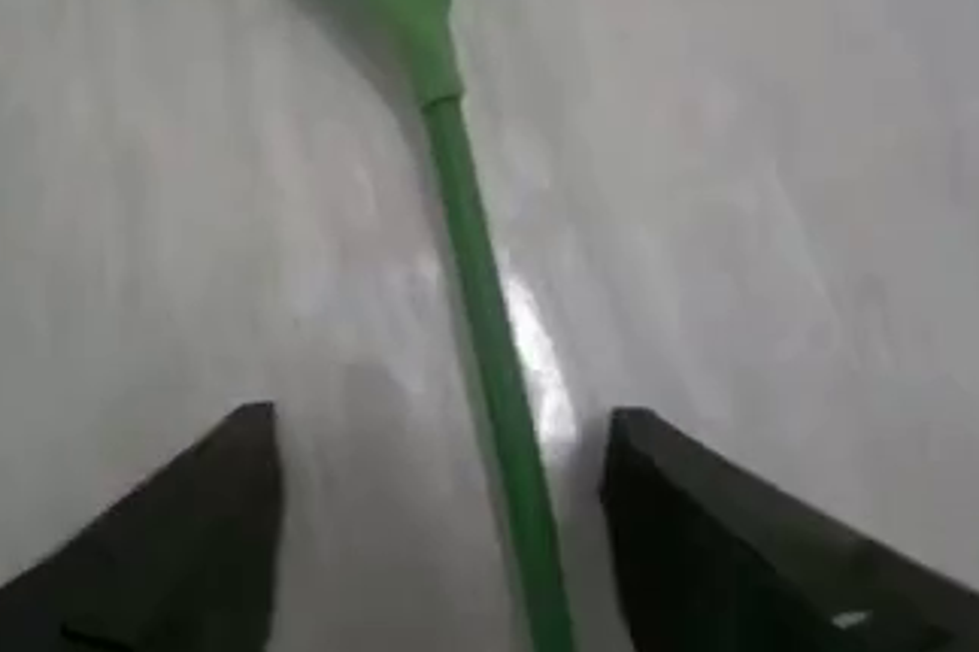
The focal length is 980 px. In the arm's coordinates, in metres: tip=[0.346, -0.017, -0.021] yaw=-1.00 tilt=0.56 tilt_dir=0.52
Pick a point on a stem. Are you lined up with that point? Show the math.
Stem: at (498, 395)
Where the gripper would land: (448, 457)
Gap right in the picture ≈ 0.002 m
Gap up in the picture ≈ 0.005 m
Picture right, in the arm's axes = (cos(yaw), sin(yaw)) = (cos(-1.00), sin(-1.00)) = (0.540, -0.841)
Picture up, in the arm's axes = (-sin(yaw), cos(yaw)) = (0.841, 0.540)
Move = gap right × picture right + gap up × picture up = 0.002 × (0.540, -0.841) + 0.005 × (0.841, 0.540) = (0.005, 0.001) m
Target = tip + move = (0.346, -0.017) + (0.005, 0.001) = (0.351, -0.016) m
Length of the move = √(0.005² + 0.001²) = 0.005 m
Lined up (within 0.02 m)? 0.005 < 0.02, so yes
